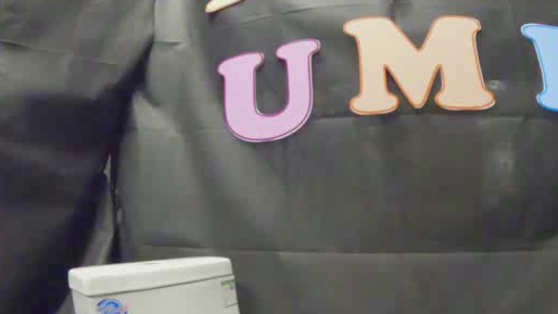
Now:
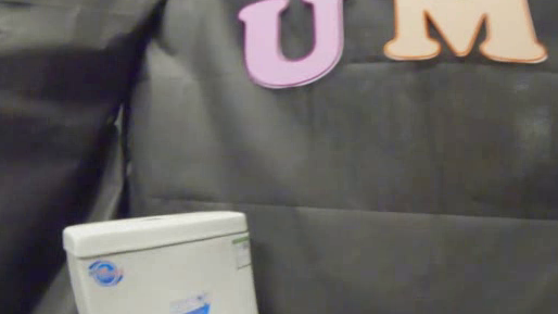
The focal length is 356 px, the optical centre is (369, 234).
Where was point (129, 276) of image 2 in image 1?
[132, 312]
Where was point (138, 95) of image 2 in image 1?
[126, 145]
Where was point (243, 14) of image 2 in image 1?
[222, 68]
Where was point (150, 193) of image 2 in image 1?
[141, 240]
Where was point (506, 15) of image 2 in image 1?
[458, 65]
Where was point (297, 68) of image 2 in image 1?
[273, 123]
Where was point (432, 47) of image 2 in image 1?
[392, 101]
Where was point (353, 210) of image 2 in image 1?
[327, 252]
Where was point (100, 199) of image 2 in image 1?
[93, 245]
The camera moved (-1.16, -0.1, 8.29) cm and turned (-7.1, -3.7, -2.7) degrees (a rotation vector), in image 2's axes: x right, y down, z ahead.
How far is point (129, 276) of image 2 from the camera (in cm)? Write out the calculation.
Match in image 1: (132, 312)
Lens distortion: too large to triangulate
Depth ≈ 40.6 cm
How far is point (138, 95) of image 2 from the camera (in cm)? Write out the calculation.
Match in image 1: (126, 145)
Lens distortion: too large to triangulate
Depth ≈ 76.9 cm
